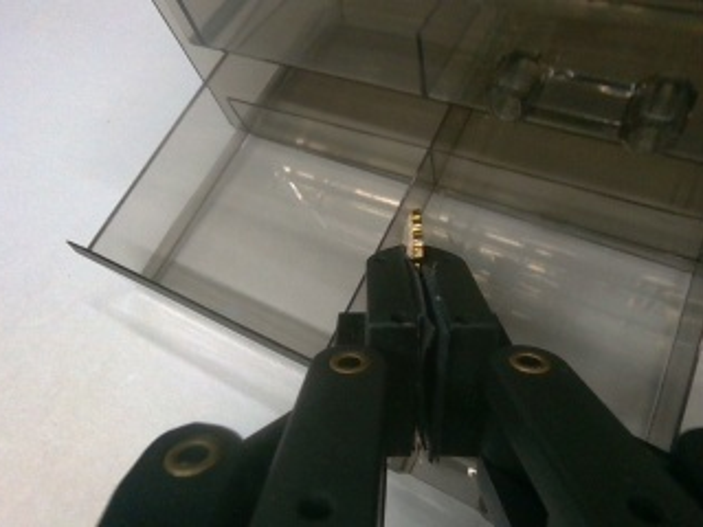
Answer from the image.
what is distance of the open drawer at (262,236) to the camera
A rough figure will do. Reply in plain English.
=> The open drawer at (262,236) sits about 154 mm away.
The spot at (108,466) is how far from the camera? A rough figure will do. Reply in plain English.
=> The spot at (108,466) sits about 132 mm away.
Need depth of the spot at (308,396) from the camera. A rough figure will do. Reply in plain English.
=> Estimated at 66 mm.
camera to the small gold pin at (416,236) distance pls
A rough figure will do. Reply in plain English.
=> I'd estimate 108 mm.
